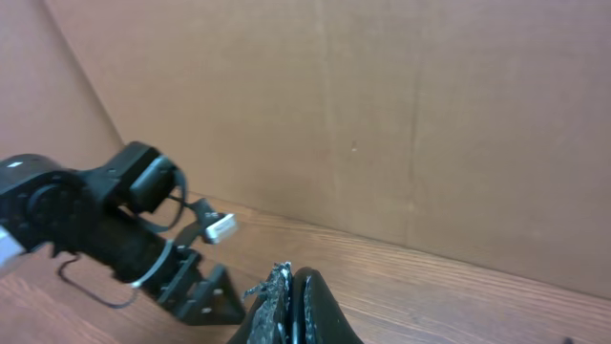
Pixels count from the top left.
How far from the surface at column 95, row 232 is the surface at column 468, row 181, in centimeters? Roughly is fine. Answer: 50
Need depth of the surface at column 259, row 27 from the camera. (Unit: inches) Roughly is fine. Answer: 19
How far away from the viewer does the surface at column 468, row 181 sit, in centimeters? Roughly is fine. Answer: 48
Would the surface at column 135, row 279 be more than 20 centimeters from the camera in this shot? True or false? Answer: True.
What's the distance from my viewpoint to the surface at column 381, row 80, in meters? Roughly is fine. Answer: 0.45
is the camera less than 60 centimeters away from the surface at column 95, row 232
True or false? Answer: True.
